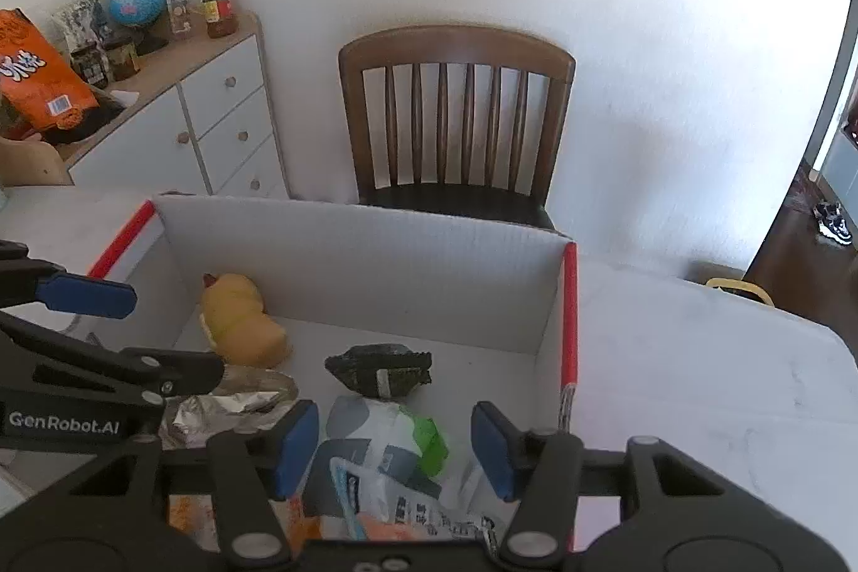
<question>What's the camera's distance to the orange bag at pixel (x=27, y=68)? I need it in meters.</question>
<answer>0.428 meters</answer>
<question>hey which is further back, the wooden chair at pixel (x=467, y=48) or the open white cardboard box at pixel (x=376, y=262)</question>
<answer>the wooden chair</answer>
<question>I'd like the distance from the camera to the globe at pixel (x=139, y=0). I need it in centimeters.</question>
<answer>75.6 centimeters</answer>
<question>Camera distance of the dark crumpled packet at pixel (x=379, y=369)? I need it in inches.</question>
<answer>9.8 inches</answer>
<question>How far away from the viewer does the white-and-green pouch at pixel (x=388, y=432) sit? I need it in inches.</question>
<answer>9.2 inches</answer>
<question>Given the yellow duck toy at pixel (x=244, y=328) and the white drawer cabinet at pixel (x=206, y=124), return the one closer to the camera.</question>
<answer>the yellow duck toy</answer>
